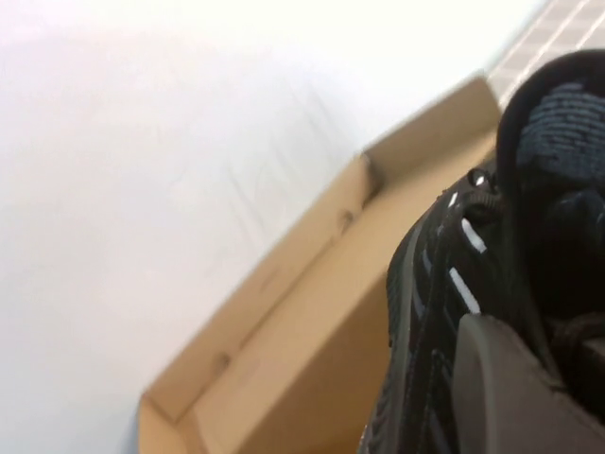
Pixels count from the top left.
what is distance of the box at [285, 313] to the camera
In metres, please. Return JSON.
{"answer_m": 0.495}
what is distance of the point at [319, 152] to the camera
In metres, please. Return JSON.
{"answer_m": 0.568}
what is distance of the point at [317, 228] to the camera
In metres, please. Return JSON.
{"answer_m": 0.561}
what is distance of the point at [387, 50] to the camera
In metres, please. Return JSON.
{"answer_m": 0.581}
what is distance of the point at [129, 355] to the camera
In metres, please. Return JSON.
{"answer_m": 0.513}
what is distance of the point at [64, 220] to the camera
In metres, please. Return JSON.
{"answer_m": 0.443}
